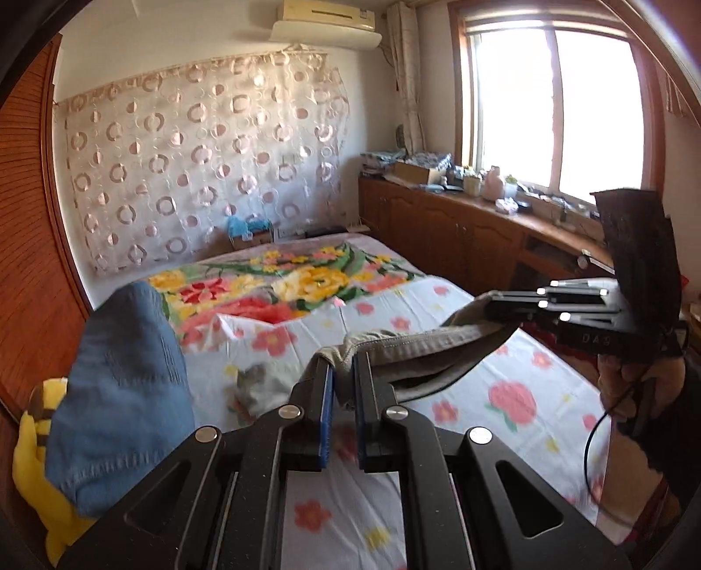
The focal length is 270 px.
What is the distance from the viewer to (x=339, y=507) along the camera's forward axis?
188 mm

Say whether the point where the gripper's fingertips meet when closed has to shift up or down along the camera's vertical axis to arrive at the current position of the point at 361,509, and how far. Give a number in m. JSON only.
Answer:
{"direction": "down", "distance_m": 0.154}

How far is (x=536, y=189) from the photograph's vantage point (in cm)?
125.9

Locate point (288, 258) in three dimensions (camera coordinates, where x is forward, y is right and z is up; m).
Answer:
(1.246, -0.252, 0.177)

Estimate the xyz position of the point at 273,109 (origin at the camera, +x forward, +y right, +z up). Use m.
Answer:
(1.519, -0.485, 1.293)

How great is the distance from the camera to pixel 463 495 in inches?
2.14

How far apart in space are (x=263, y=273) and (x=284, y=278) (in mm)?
104

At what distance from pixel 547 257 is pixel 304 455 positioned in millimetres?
1354

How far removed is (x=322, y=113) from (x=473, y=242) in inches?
55.09

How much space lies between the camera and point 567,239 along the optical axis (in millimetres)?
906

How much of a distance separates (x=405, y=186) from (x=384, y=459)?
6.030ft

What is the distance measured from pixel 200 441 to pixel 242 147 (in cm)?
195.0

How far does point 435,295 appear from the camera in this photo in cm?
47.4

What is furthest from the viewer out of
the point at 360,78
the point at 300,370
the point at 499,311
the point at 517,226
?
the point at 360,78

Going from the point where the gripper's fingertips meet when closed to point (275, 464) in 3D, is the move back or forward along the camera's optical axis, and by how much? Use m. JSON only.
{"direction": "back", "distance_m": 0.074}

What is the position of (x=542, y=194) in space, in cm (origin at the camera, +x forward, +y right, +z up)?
(121.6, 119.3, 61.2)

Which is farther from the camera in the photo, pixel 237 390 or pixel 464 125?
pixel 464 125

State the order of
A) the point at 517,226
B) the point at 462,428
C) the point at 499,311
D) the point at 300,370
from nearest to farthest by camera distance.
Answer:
the point at 499,311 < the point at 462,428 < the point at 300,370 < the point at 517,226

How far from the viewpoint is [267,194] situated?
5.945 ft

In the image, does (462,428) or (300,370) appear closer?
(462,428)

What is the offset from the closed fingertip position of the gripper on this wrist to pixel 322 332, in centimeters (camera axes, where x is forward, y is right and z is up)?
(26.5, -3.0, -1.7)

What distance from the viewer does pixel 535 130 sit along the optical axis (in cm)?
110.8

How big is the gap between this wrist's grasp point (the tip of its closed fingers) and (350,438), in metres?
0.163

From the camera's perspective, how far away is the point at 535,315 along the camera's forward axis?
16.0 cm

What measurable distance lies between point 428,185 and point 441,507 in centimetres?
181.6

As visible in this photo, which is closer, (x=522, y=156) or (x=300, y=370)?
(x=300, y=370)

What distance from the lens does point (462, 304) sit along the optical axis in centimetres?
45.0
